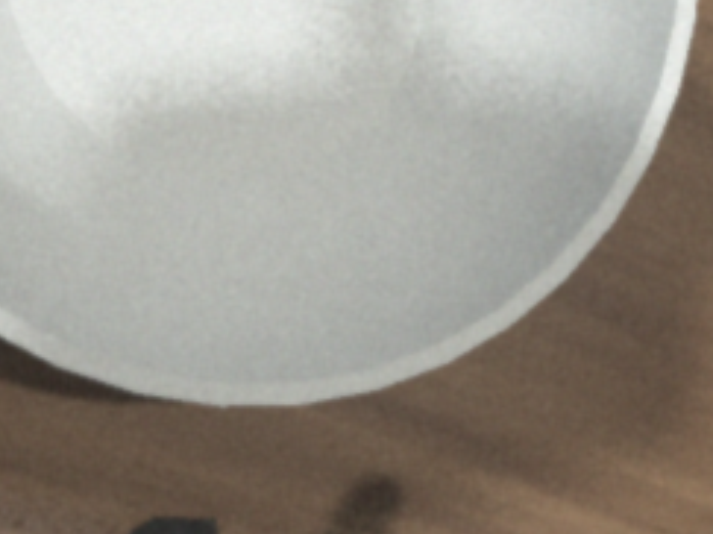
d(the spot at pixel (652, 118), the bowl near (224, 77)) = 6.8 cm
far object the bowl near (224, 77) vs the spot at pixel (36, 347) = the bowl near (224, 77)
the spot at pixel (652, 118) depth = 17.8 cm
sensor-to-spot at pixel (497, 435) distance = 22.5 cm
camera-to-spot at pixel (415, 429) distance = 22.1 cm
